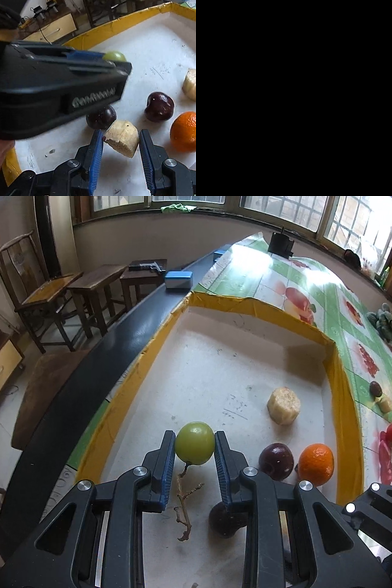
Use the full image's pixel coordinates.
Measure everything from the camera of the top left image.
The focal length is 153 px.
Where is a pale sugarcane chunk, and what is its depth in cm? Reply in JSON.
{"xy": [122, 138], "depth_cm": 10.6}
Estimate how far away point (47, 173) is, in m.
0.071
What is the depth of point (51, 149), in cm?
14.3
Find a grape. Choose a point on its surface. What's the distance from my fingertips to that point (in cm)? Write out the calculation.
Where the fingertips would meet: at (119, 137), depth ≈ 12.9 cm
Grape: at (114, 55), depth ≈ 15.6 cm
Forward = object depth - fingertip depth = 15.6 - 12.9 = 2.7 cm
Right of the fingertips ≈ -0.5 cm
Down from the fingertips ≈ -7.8 cm
Distance = sqrt(forward^2 + right^2 + down^2) = sqrt(2.7^2 + (-0.5)^2 + (-7.8)^2) = 8.3 cm
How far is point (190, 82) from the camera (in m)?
0.147
